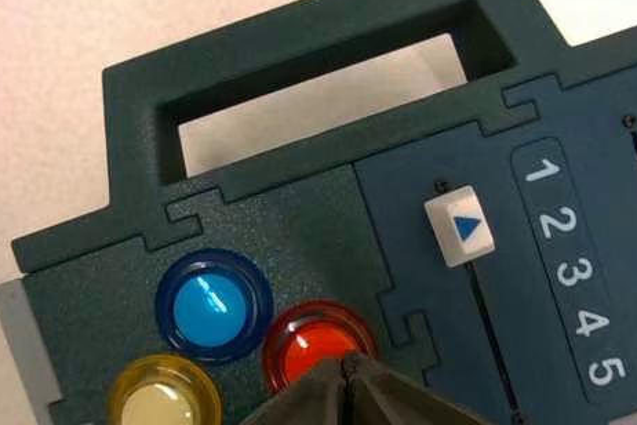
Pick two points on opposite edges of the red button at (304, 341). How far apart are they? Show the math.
Real size ≈ 2.9 cm
Endpoints: (263, 357), (360, 320)
Size in the image = √((360 − 263)² + (357 − 320)²) = 104 px
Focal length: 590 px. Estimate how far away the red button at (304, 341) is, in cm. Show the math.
Depth = focal length × real size ÷ size in the image = 590 × 2.9 ÷ 104 = 16.5 cm
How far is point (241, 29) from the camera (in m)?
0.162
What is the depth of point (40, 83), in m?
0.249
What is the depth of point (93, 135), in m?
0.250
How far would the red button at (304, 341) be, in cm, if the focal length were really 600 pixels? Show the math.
Depth = focal length × real size ÷ size in the image = 600 × 2.9 ÷ 104 = 16.7 cm
